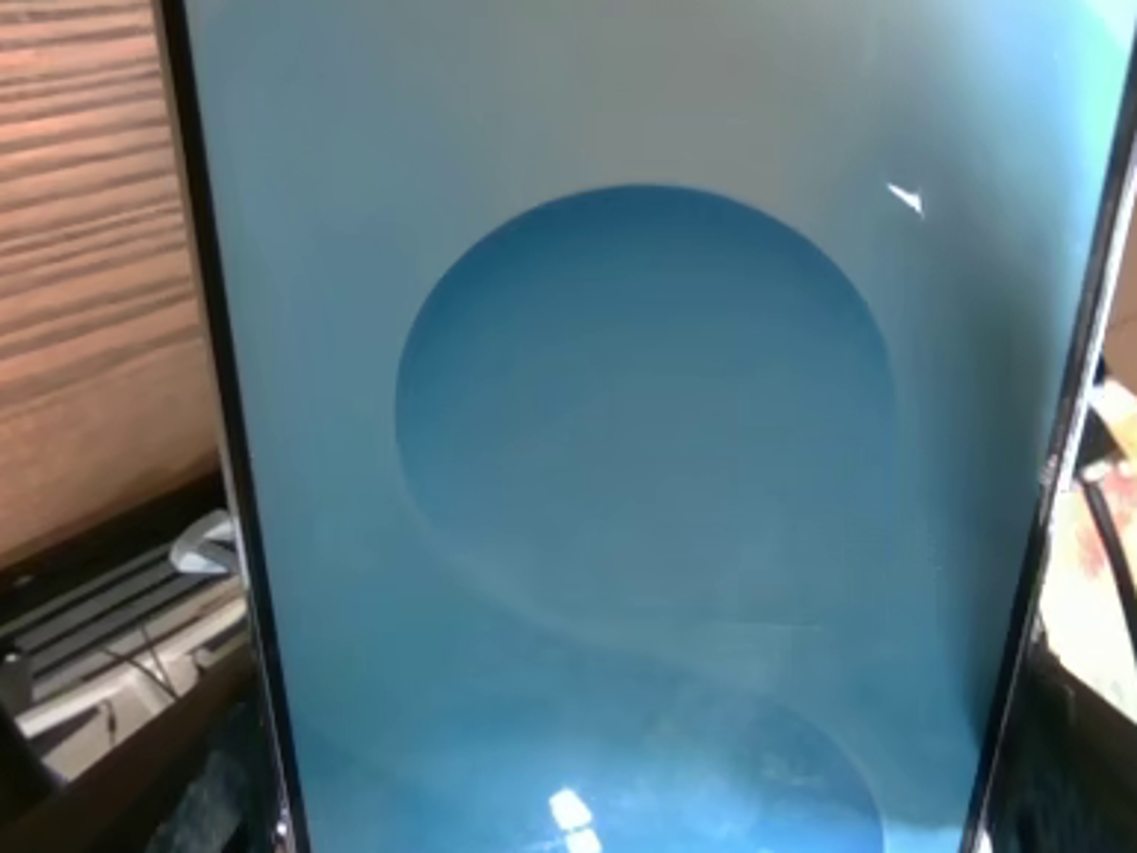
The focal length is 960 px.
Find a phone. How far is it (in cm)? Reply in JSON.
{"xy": [663, 107], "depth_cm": 7.2}
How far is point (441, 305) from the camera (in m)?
0.08
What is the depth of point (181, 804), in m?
0.07
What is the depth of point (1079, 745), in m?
0.07
